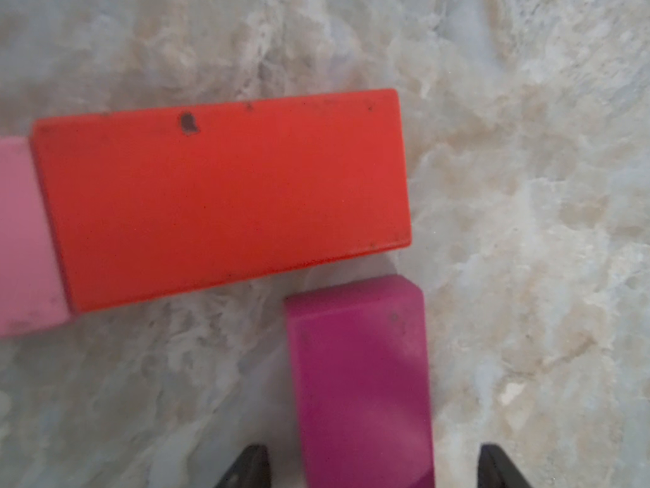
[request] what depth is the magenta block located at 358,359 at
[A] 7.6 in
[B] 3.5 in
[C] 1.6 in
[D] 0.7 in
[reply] B
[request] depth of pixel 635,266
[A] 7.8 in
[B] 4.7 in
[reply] B
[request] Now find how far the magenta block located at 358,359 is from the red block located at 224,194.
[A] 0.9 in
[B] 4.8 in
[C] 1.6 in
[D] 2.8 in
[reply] C
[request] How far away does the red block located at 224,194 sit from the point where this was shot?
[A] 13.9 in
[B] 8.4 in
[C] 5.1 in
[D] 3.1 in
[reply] D
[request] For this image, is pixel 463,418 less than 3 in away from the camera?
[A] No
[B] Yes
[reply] A
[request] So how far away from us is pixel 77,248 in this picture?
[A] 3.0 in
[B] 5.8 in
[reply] A
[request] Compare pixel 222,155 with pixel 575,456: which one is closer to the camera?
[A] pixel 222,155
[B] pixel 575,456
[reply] A
